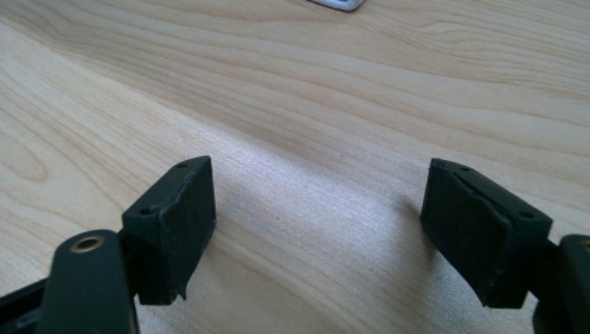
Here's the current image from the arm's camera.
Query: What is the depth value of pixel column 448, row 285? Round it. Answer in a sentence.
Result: From the look of it, pixel column 448, row 285 is 9 centimeters from the camera.
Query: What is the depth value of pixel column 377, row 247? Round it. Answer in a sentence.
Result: From the look of it, pixel column 377, row 247 is 10 centimeters from the camera.
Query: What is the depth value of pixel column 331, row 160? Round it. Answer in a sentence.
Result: From the look of it, pixel column 331, row 160 is 11 centimeters from the camera.
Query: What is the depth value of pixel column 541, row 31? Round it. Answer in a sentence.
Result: From the look of it, pixel column 541, row 31 is 15 centimeters from the camera.
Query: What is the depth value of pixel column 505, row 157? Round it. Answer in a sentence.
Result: From the look of it, pixel column 505, row 157 is 12 centimeters from the camera.
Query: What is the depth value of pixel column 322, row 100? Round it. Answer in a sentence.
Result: From the look of it, pixel column 322, row 100 is 13 centimeters from the camera.
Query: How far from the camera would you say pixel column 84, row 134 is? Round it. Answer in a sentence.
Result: In camera coordinates, pixel column 84, row 134 has a depth of 12 centimeters.
